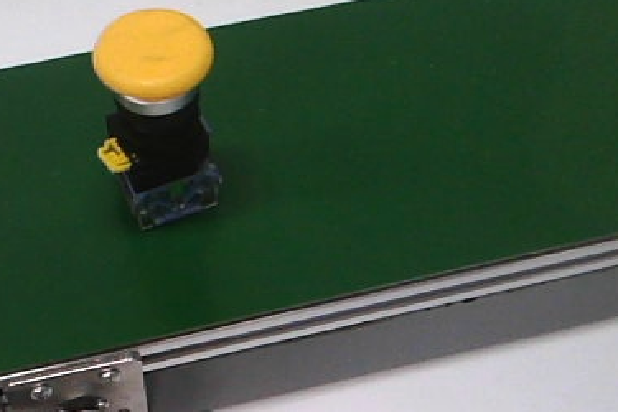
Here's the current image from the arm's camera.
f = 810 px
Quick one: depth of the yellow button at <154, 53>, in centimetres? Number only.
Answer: 25.6
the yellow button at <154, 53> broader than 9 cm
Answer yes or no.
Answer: no
